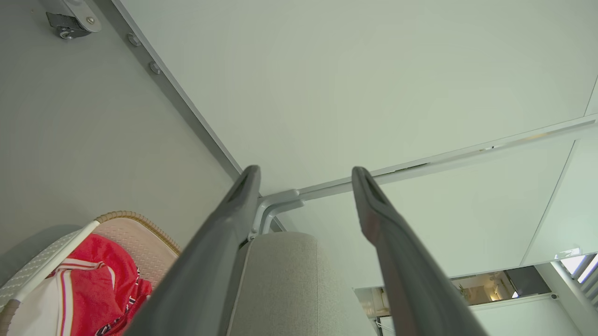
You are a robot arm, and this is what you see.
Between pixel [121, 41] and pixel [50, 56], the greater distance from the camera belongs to pixel [121, 41].
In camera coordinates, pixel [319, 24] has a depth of 53.7 centimeters.
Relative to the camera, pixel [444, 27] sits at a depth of 52.7 centimeters.
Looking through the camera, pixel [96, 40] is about 51.4 centimeters away.
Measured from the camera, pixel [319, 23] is 53.4 centimeters away.
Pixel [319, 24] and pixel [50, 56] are 56.1 centimeters apart.
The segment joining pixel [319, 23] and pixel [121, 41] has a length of 51.8 centimeters.
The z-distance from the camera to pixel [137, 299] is 39.7 centimeters.
